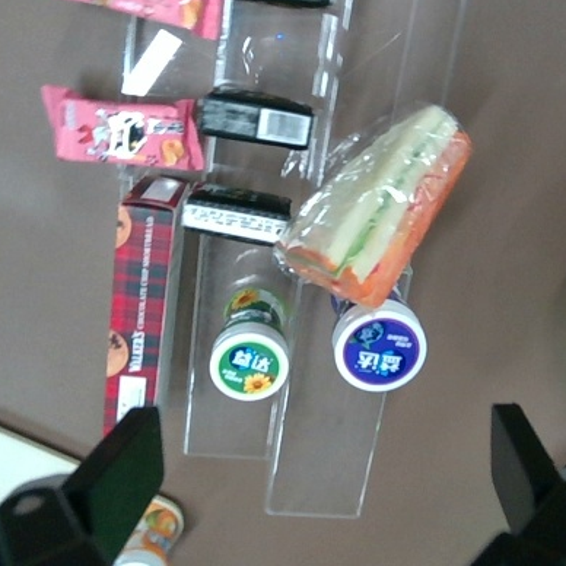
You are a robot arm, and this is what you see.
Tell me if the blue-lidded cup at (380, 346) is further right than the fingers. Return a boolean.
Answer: true
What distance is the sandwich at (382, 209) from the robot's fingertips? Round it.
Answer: 16 cm
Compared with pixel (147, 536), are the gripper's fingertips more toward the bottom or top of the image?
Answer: top
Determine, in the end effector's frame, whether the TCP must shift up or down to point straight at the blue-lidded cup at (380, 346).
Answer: down
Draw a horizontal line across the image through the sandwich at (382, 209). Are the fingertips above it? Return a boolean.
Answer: false
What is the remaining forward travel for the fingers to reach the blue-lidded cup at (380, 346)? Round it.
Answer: 17 cm
